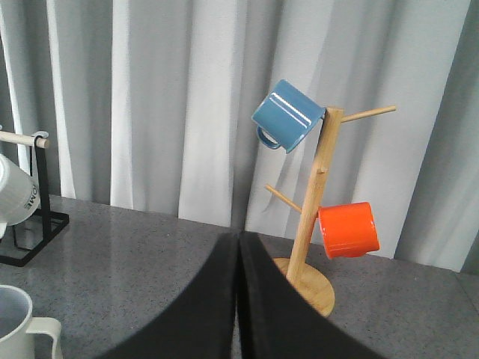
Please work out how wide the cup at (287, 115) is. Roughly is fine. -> 66 millimeters.
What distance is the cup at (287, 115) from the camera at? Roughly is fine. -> 441 millimeters.
